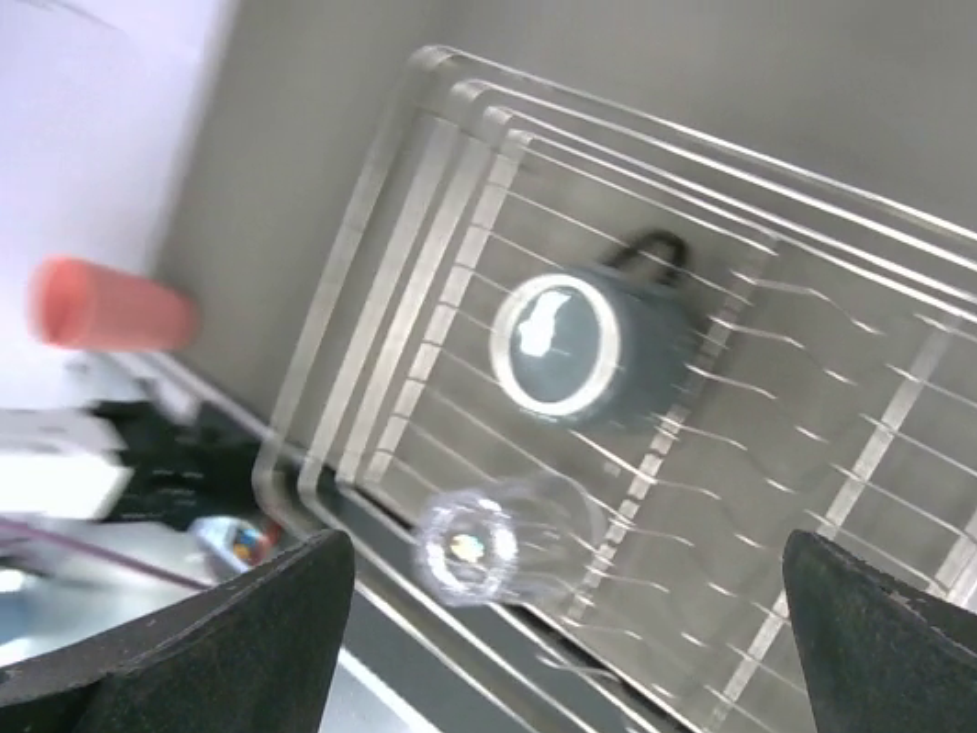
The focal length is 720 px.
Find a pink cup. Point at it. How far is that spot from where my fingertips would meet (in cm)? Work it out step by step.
Where the fingertips would meet: pixel (567, 544), depth ≈ 14.9 cm
Pink cup: pixel (94, 307), depth ≈ 59.1 cm
Forward = object depth - fingertip depth = 59.1 - 14.9 = 44.2 cm
Right of the fingertips ≈ -40.4 cm
Down from the fingertips ≈ -13.6 cm
Straight-line distance = sqrt(forward^2 + right^2 + down^2) = sqrt(44.2^2 + (-40.4)^2 + (-13.6)^2) = 61.4 cm
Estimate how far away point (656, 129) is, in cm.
46.8
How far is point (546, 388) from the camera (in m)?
0.37
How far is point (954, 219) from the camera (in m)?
0.39
